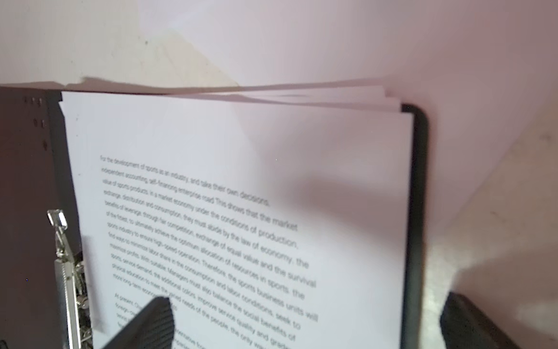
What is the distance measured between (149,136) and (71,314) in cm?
14.7

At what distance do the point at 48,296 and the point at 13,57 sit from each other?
0.641 feet

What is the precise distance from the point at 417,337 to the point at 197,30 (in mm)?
139

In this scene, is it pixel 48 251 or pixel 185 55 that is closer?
pixel 185 55

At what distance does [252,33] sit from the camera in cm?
12.2

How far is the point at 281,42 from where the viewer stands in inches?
4.51

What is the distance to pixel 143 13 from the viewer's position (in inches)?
6.32

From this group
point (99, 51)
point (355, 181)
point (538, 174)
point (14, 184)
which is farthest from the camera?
point (14, 184)

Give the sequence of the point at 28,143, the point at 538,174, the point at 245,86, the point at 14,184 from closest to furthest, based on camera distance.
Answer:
the point at 538,174 → the point at 245,86 → the point at 28,143 → the point at 14,184

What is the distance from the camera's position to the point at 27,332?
37.5 cm

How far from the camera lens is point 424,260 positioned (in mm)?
101

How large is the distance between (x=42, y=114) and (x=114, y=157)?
102 mm

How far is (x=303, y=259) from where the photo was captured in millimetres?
130

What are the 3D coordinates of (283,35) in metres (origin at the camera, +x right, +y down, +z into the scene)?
(0.002, -0.048, 0.113)

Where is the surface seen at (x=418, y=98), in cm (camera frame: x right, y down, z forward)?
(4.1, -2.1, 9.1)

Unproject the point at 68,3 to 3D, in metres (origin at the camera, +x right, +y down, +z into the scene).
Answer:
(-0.134, -0.104, 0.206)

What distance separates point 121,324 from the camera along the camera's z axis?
0.237 metres

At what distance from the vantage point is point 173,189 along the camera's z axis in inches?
6.81

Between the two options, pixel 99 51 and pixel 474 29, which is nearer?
pixel 474 29

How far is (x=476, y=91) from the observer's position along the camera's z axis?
81 millimetres

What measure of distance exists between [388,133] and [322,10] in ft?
0.145

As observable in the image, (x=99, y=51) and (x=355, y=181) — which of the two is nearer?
(x=355, y=181)

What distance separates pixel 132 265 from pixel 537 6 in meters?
0.228
